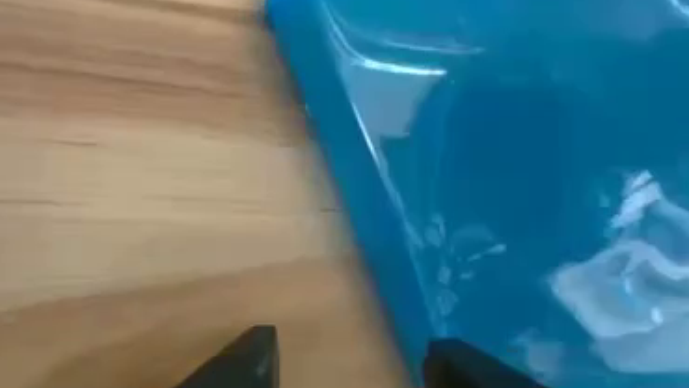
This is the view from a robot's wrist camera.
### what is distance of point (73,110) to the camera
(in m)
0.093 m.

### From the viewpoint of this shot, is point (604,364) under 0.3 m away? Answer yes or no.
Yes.

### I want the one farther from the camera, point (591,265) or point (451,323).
Point (591,265).

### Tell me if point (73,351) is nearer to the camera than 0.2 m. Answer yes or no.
Yes.

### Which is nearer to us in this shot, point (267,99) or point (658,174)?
Point (267,99).

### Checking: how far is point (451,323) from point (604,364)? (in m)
0.047 m.

